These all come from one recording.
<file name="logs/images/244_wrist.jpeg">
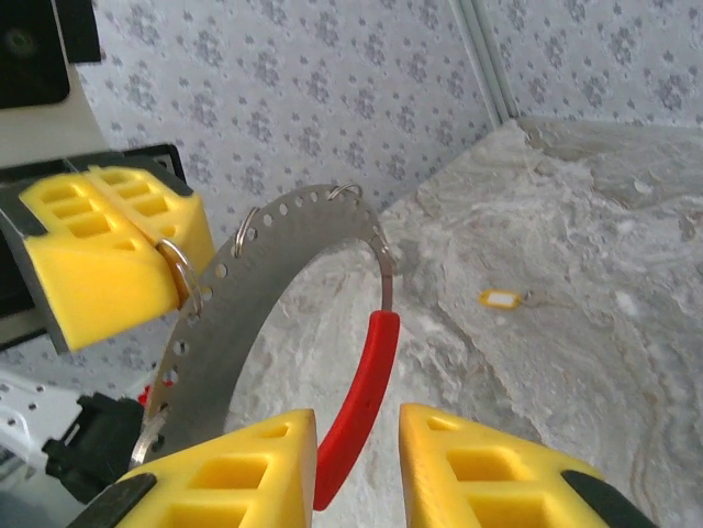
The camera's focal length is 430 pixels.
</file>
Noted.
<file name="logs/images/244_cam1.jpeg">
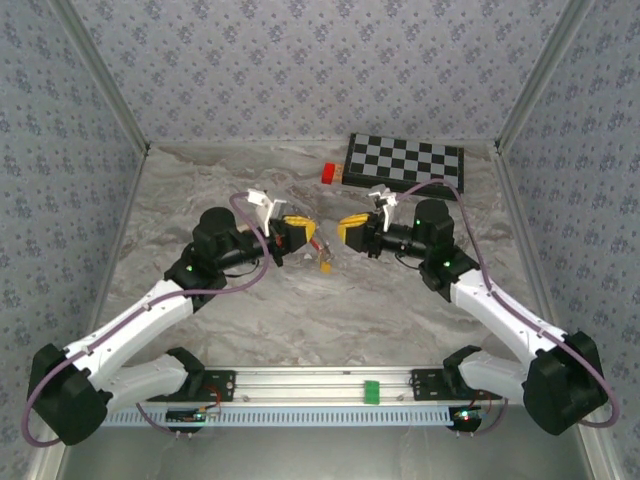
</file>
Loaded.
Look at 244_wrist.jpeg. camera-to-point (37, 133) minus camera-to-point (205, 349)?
0.029 meters
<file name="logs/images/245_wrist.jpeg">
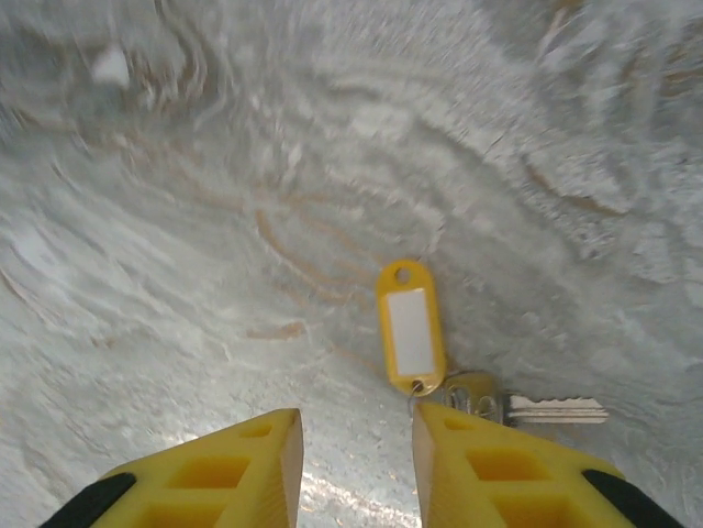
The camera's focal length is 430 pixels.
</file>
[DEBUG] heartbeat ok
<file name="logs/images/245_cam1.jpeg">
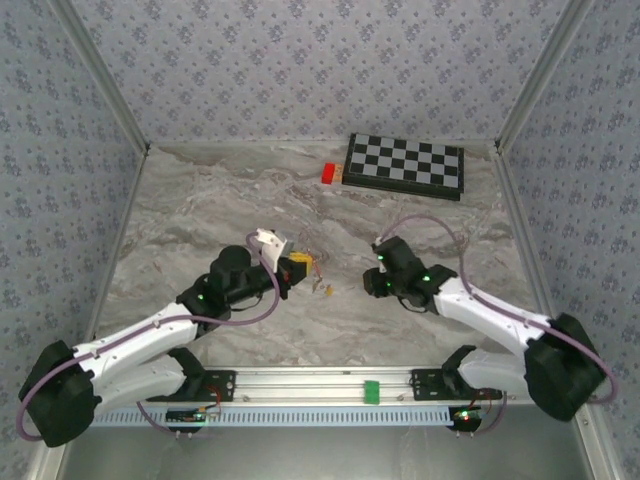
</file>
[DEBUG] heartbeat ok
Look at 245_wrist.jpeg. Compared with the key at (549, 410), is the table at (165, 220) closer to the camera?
nope
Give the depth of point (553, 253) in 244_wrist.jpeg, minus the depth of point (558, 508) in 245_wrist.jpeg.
0.422 meters
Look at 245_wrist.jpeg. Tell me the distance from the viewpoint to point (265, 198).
0.176 meters
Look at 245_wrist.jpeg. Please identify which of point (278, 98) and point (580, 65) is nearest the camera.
point (580, 65)
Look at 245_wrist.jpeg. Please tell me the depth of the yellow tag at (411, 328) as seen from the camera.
0.156 meters
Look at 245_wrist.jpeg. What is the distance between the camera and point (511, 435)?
0.075 meters
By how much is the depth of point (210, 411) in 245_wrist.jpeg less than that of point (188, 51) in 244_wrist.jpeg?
0.439 meters
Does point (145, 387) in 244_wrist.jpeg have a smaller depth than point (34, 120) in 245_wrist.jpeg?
nope
